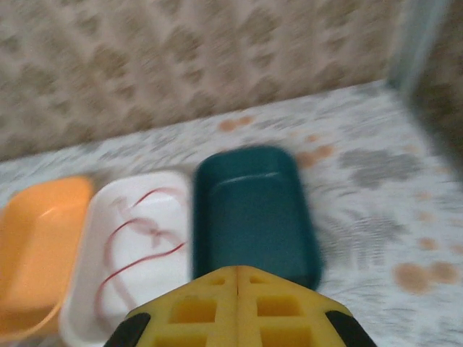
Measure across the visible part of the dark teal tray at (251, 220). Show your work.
Physical size ~ 16.3 cm
Edges: (193, 215), (309, 217)
Apparent size = sqrt((309 - 193)**2 + (217 - 215)**2) = 116 px
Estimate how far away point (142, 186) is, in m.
0.484
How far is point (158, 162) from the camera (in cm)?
56.4
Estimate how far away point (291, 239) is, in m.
0.418
